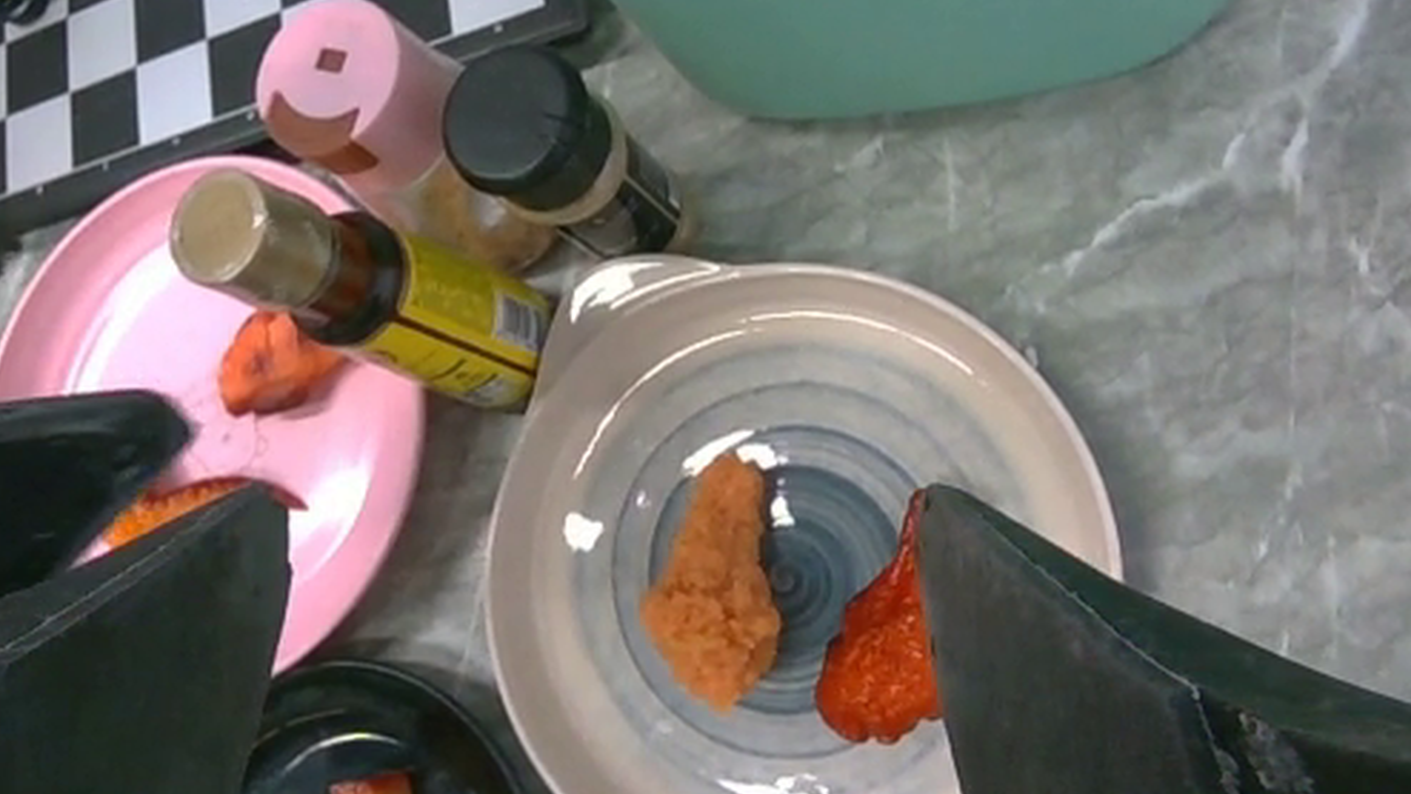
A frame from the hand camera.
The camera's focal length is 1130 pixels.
- the gold-capped sauce bottle breadth: 3.5 cm
- distance camera to the gold-capped sauce bottle: 29.4 cm
- deeper of the black plate seen at 347,718 and the pink plate seen at 107,318: the pink plate
